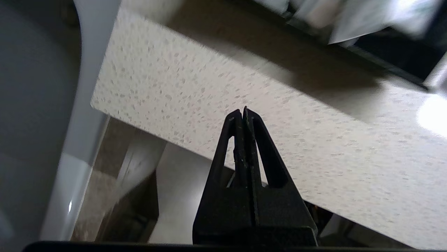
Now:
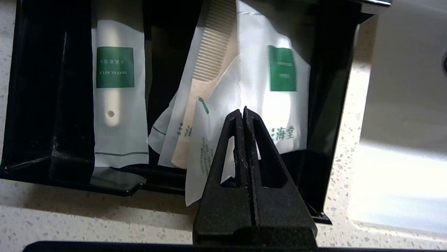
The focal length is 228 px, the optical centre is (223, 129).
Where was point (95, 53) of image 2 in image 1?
out of view
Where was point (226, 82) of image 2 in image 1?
out of view
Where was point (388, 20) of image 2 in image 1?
out of view
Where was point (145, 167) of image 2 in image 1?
[279, 17]
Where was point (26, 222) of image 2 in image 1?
[164, 40]
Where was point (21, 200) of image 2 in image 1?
[164, 19]
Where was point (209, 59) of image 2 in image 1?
out of view
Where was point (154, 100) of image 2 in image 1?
out of view
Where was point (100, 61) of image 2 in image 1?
out of view
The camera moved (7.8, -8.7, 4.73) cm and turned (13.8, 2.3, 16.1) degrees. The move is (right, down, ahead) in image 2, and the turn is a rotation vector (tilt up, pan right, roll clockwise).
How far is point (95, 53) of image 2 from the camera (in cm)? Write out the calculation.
Same point in image 1: out of view, so can't triangulate
Depth ≈ 16.0 cm
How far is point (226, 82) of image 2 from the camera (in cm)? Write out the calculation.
Same point in image 1: out of view, so can't triangulate
Depth ≈ 14.2 cm
